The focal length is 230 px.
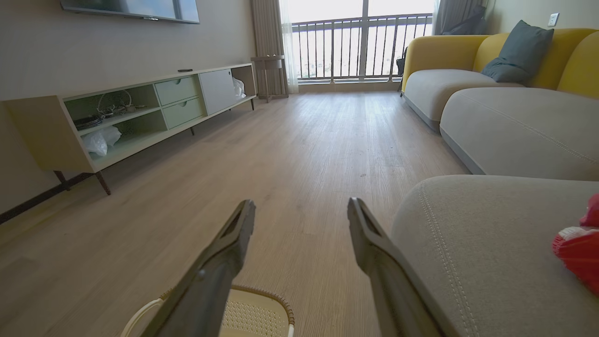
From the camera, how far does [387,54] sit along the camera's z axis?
2.956 metres

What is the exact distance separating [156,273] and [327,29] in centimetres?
318.4

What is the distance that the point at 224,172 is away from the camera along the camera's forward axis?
1.267 metres

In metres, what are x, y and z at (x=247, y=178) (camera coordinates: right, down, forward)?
(-0.265, 0.058, 1.190)

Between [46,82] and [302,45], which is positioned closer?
[46,82]

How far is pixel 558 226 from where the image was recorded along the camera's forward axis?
0.281m

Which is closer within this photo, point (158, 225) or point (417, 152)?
point (158, 225)

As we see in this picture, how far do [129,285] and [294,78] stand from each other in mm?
2943

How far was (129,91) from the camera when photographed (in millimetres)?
1350

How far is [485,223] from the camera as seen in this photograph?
1.045ft

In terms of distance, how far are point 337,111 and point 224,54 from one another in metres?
1.341

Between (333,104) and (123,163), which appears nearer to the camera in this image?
(123,163)

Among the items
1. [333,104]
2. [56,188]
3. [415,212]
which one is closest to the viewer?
[415,212]

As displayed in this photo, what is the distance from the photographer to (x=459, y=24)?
7.629ft

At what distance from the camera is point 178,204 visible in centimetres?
102.2

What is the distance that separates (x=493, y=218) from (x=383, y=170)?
0.855 m

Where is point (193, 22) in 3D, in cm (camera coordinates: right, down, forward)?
(-89.0, -121.3, 191.3)

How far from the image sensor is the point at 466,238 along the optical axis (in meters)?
0.313

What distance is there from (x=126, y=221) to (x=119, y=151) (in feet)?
1.401

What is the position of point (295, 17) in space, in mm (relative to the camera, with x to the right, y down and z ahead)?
(-41, -1936, 2964)

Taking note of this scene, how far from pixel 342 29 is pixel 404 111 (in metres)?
1.586

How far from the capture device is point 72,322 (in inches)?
22.45

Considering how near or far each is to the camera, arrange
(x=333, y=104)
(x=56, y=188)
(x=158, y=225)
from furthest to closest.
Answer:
(x=333, y=104) → (x=56, y=188) → (x=158, y=225)
